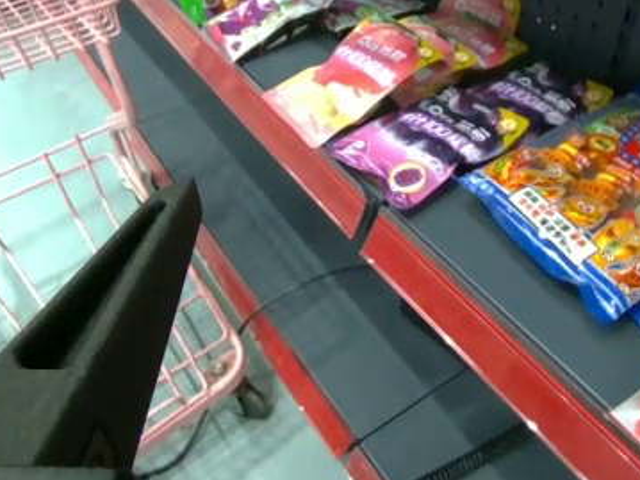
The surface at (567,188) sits 42.2 centimeters from the camera.
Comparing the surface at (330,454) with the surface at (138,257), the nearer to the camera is the surface at (138,257).
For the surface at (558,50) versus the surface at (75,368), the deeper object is the surface at (558,50).
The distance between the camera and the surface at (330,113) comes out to 56.1 centimeters.
